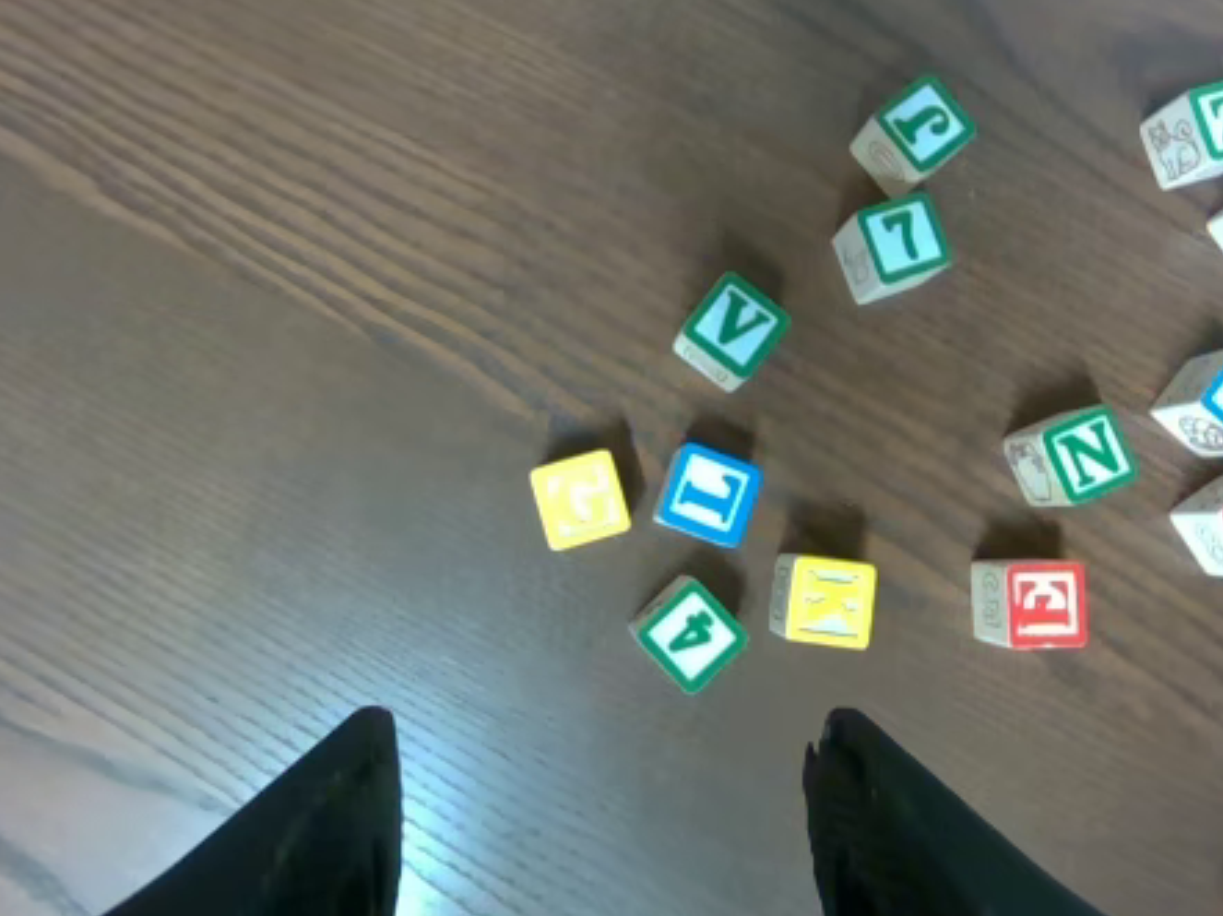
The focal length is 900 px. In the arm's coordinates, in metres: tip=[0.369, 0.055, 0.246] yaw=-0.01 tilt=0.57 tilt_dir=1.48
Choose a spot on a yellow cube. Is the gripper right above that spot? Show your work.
Yellow cube: at (576, 485)
Going straight down, the gripper lands at: (558, 606)
Error right in the picture ≈ 0.005 m
Error up in the picture ≈ 0.044 m
Picture right, in the arm's axes = (cos(yaw), sin(yaw)) = (cos(-0.01), sin(-0.01)) = (1.000, -0.010)
Picture up, in the arm's axes = (-sin(yaw), cos(yaw)) = (0.010, 1.000)
Move = error right · picture right + error up · picture up = 0.005 · (1.000, -0.010) + 0.044 · (0.010, 1.000) = (0.005, 0.044) m
Goal = tip + move = (0.369, 0.055) + (0.005, 0.044) = (0.374, 0.099) m
Length of the move = √(0.005² + 0.044²) = 0.044 m
Lined up (within 0.02 m)? 0.044 ≥ 0.02, so no
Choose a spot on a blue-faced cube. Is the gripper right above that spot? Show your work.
Blue-faced cube: at (712, 482)
Going straight down, the gripper lands at: (558, 606)
Error right in the picture ≈ 0.054 m
Error up in the picture ≈ 0.046 m
Picture right, in the arm's axes = (cos(yaw), sin(yaw)) = (cos(-0.01), sin(-0.01)) = (1.000, -0.010)
Picture up, in the arm's axes = (-sin(yaw), cos(yaw)) = (0.010, 1.000)
Move = error right · picture right + error up · picture up = 0.054 · (1.000, -0.010) + 0.046 · (0.010, 1.000) = (0.054, 0.045) m
Goal = tip + move = (0.369, 0.055) + (0.054, 0.045) = (0.423, 0.100) m
Length of the move = √(0.054² + 0.045²) = 0.070 m
Lined up (within 0.02 m)? 0.070 ≥ 0.02, so no
